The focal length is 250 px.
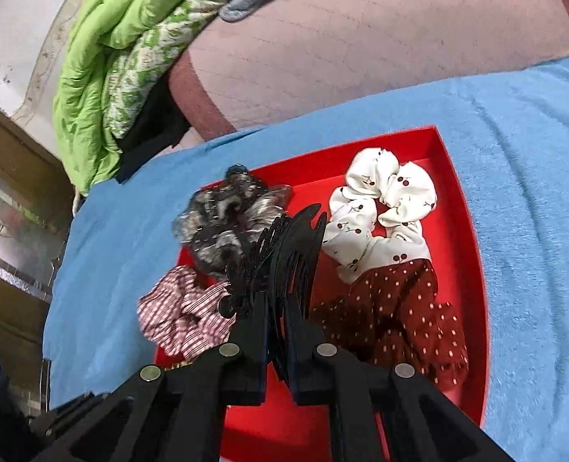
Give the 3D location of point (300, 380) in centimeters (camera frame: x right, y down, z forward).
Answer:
(0.5, 4.6, 6.8)

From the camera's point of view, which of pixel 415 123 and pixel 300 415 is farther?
pixel 415 123

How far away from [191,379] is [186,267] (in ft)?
0.506

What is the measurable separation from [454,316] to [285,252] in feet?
0.318

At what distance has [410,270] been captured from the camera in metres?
0.122

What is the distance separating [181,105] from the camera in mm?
376

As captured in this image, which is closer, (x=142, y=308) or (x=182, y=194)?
(x=142, y=308)

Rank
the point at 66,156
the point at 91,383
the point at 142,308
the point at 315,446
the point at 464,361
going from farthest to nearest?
the point at 66,156 > the point at 91,383 > the point at 142,308 > the point at 315,446 > the point at 464,361

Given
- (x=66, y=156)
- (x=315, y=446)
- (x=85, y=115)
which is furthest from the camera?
(x=66, y=156)

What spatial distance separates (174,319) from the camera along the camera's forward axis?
6.74 inches

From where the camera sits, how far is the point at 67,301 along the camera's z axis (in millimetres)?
388

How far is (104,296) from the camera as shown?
317 millimetres

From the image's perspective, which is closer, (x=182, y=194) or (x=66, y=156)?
(x=182, y=194)

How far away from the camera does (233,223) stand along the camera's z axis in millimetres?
194

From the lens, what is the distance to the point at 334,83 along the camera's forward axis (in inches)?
11.32

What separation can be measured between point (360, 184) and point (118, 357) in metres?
0.331

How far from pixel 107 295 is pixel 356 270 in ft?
1.197

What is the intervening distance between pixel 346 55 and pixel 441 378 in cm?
33.1

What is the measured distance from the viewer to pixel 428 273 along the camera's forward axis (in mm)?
114

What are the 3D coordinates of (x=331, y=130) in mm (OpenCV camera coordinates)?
(55, -117, 275)

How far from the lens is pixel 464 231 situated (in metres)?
0.123

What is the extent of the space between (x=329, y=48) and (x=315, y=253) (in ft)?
0.862

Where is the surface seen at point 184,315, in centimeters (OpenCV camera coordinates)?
(-7.6, 6.5, 17.7)
